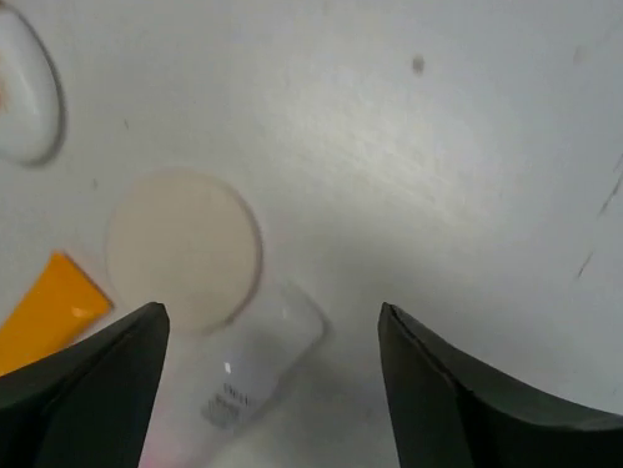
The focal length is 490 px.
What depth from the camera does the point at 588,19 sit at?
0.775 ft

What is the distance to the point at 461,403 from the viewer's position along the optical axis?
8.1 cm

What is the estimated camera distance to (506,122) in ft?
0.796

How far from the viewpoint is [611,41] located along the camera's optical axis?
0.771ft

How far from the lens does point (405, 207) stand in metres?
0.251

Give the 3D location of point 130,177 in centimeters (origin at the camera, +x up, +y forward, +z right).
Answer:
(3.2, 27.4, -10.2)

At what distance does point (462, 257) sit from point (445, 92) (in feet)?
0.269

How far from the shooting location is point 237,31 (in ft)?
0.859

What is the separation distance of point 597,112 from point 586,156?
0.021 m

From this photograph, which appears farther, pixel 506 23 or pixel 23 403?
pixel 506 23

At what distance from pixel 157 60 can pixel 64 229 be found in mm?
111

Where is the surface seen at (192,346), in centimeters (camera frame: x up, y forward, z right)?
(-6.3, 27.0, -6.7)

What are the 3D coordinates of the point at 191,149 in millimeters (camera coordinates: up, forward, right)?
(46, 268, -66)

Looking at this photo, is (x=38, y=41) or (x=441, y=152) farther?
(x=38, y=41)

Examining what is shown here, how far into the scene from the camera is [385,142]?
25.2 centimetres

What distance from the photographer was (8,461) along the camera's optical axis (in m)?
0.064

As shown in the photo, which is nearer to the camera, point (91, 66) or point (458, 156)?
point (458, 156)

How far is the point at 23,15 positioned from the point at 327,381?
27.1 cm

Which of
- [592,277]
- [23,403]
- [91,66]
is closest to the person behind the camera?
[23,403]

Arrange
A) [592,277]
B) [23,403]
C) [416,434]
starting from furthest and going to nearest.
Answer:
1. [592,277]
2. [416,434]
3. [23,403]

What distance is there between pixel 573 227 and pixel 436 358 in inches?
6.83

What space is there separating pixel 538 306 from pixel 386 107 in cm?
12.4

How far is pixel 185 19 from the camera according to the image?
10.48 inches
